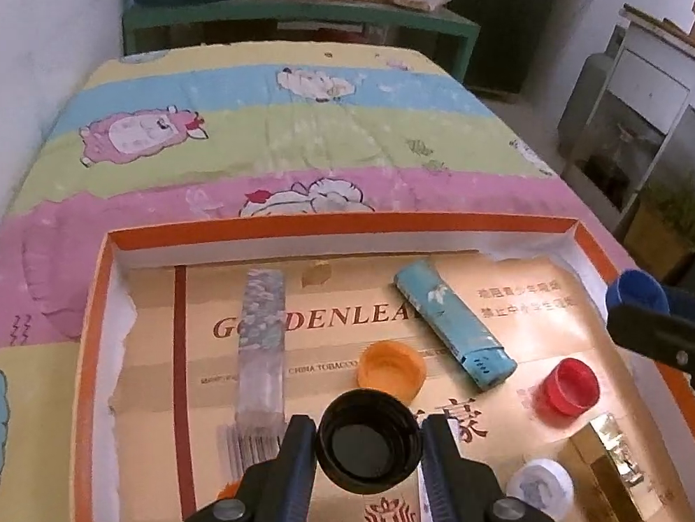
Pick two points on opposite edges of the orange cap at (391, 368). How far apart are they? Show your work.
Actual span ≈ 3.1 cm
Edge pixels: (360, 357), (423, 381)
Span in pixels = √((423 - 360)² + (381 - 357)²) = 67 px
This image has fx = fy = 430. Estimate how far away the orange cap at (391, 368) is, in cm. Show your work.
Depth = focal length · actual span / span in pixels = 430 · 3.1 / 67 = 19.9 cm
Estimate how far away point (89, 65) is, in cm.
44.5
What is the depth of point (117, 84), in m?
0.385
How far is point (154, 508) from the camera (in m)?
0.142
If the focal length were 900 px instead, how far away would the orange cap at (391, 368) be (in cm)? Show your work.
Depth = focal length · actual span / span in pixels = 900 · 3.1 / 67 = 41.6 cm
